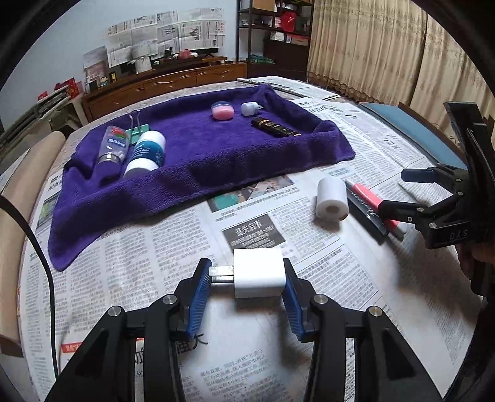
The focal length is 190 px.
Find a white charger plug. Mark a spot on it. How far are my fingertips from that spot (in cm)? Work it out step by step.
Where the fingertips would meet: at (243, 264), depth ≈ 13.1 cm
White charger plug: at (259, 272), depth ≈ 10.0 cm
Forward = object depth − fingertip depth = 10.0 − 13.1 = -3.1 cm
Right of the fingertips ≈ 0.8 cm
Down from the fingertips ≈ -0.4 cm
Total distance = √(forward² + right² + down²) = √((-3.1)² + 0.8² + (-0.4)²) = 3.2 cm
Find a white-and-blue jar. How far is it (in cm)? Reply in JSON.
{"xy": [145, 153], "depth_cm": 15.8}
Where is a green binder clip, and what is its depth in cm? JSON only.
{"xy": [138, 131], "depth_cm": 22.9}
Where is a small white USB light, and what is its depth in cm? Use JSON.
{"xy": [250, 108], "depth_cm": 27.0}
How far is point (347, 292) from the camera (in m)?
0.120
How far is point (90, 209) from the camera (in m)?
0.126
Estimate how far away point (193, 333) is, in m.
0.065
